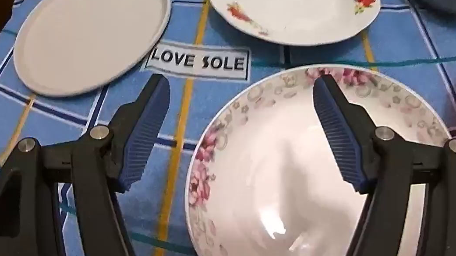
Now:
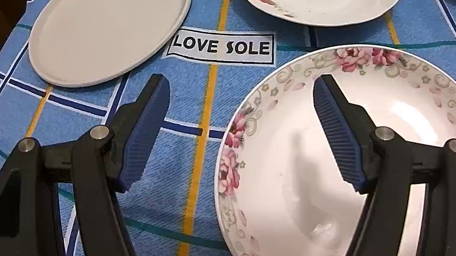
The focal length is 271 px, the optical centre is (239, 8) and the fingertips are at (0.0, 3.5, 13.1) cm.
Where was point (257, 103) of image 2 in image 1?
[228, 120]
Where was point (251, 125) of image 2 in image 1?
[221, 140]
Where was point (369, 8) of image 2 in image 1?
[346, 26]
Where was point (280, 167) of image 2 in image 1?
[250, 181]
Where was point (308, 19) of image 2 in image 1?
[283, 36]
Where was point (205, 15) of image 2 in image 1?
[183, 29]
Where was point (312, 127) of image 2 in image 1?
[282, 143]
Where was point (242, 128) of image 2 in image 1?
[213, 143]
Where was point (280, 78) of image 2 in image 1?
[251, 96]
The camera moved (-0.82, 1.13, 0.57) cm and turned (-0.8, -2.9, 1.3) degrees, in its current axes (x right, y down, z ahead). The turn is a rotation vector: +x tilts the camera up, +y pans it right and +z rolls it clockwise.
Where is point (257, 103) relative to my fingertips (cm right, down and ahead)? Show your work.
In image 1: (228, 120)
Lens distortion: too large to triangulate
Depth ≈ 15.8 cm
Right of the camera ≈ 1.1 cm
Down from the camera ≈ 5.8 cm
Offset = (right, down, depth) - fingertips = (1.1, 5.8, 15.8) - (0.0, 3.5, 13.1) = (1.1, 2.3, 2.7) cm
Between the fingers? no
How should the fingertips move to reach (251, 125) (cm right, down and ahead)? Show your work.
In image 1: (221, 140)
Lens distortion: too large to triangulate
Depth ≈ 15.3 cm
Right of the camera ≈ 0.7 cm
Down from the camera ≈ 7.1 cm
Offset = (right, down, depth) - fingertips = (0.7, 7.1, 15.3) - (0.0, 3.5, 13.1) = (0.7, 3.6, 2.2) cm
Between the fingers? no
